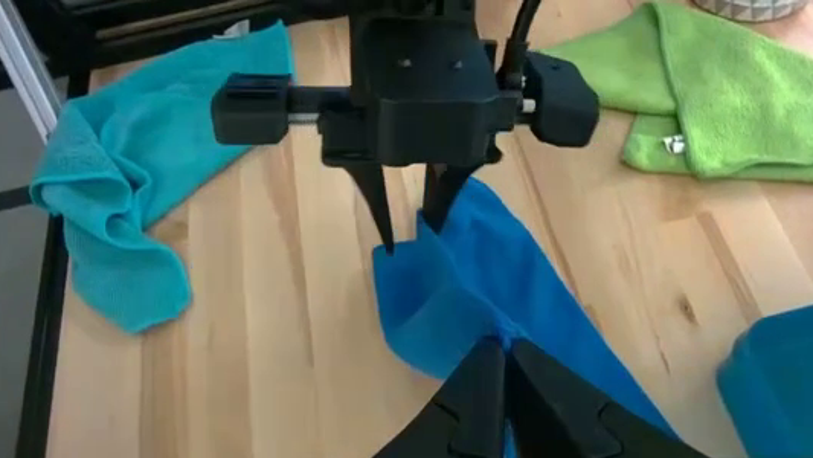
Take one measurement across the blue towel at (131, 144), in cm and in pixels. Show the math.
Physical size ≈ 13.3 cm
Opposite edges: (61, 113), (208, 179)
Apparent size = √((208 - 61)² + (179 - 113)²) = 161 px
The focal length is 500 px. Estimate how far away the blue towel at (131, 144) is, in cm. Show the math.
Distance = focal length · physical size / apparent size = 500 · 13.3 / 161 = 41.3 cm
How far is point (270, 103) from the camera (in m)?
0.218
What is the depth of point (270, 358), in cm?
34.9
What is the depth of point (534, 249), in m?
0.361
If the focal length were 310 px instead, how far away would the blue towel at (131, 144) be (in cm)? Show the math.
Distance = focal length · physical size / apparent size = 310 · 13.3 / 161 = 25.6 cm
